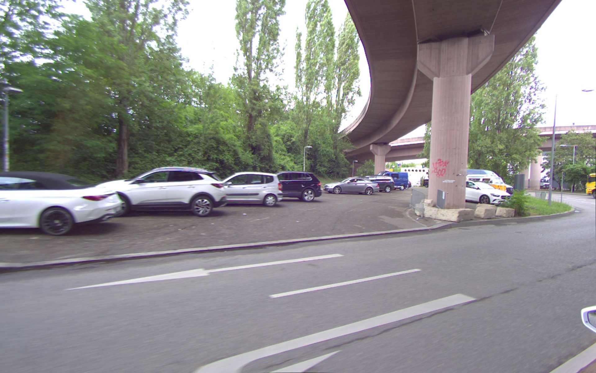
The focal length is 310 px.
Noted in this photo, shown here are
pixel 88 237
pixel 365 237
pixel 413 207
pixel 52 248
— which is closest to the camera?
pixel 52 248

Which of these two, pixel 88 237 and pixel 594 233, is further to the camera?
pixel 594 233

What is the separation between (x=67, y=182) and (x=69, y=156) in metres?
13.1

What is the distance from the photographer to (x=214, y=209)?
11.8 metres

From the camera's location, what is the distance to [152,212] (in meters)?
10.8

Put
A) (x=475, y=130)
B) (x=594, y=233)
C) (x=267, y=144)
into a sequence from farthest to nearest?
(x=475, y=130), (x=267, y=144), (x=594, y=233)

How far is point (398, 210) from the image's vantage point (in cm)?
1411

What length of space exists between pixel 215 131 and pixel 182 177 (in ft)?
45.5

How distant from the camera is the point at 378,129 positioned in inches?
2171

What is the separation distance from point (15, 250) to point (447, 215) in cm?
1336

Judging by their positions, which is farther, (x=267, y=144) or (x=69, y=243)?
(x=267, y=144)

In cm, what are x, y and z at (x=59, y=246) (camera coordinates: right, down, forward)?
(-520, 119, 660)

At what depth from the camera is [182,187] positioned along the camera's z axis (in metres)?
10.4

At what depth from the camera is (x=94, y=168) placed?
699 inches

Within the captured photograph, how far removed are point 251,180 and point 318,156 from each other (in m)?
28.2

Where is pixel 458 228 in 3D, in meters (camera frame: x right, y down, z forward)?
(5.65, 1.37, 10.88)

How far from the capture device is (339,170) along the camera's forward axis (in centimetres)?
4846

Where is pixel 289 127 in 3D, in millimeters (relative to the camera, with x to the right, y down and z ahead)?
(-1467, -8123, 42091)

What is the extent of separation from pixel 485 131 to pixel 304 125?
28.8 meters

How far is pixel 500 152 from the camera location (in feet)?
142

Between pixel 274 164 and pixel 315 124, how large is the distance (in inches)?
349

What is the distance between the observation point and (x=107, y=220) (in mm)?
9023

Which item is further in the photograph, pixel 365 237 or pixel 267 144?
pixel 267 144
